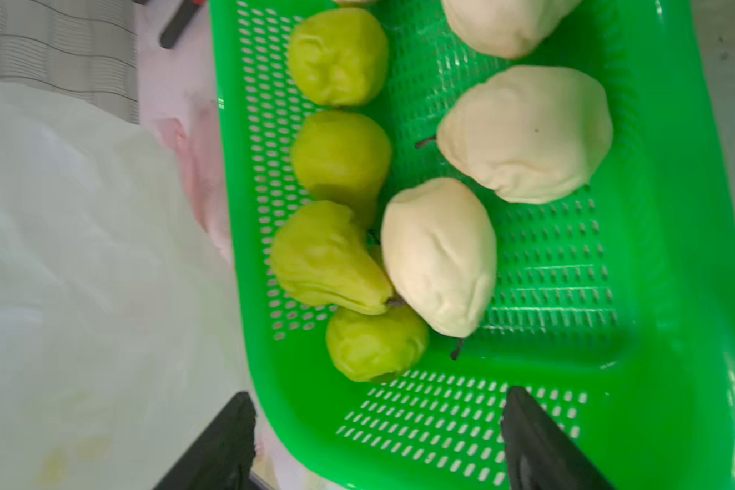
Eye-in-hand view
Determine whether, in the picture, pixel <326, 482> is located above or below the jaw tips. In the picture, pixel <326, 482> is below the jaw tips.
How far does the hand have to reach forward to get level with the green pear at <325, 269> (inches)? It's 4.7 in.
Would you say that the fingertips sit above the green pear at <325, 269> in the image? No.
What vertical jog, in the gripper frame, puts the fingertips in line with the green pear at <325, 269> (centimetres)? Move 4.7 cm down.
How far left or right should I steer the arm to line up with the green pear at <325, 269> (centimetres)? Roughly 3.1 cm left.
